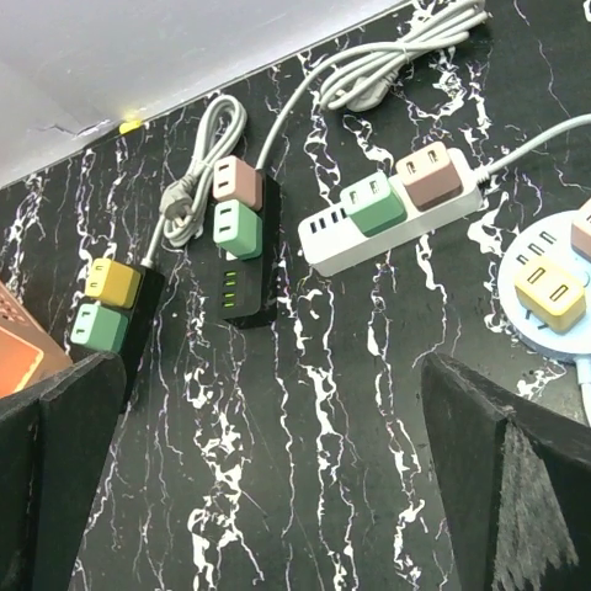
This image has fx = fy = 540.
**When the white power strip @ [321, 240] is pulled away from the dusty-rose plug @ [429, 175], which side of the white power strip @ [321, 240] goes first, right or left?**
Left

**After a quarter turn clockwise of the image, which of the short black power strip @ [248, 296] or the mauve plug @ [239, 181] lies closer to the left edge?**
The short black power strip

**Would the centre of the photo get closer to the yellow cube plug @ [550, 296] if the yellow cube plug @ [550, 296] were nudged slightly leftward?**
Yes

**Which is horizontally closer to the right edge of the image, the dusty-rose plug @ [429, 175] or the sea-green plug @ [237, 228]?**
The dusty-rose plug

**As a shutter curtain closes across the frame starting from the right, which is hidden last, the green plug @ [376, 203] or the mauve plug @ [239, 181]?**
The mauve plug

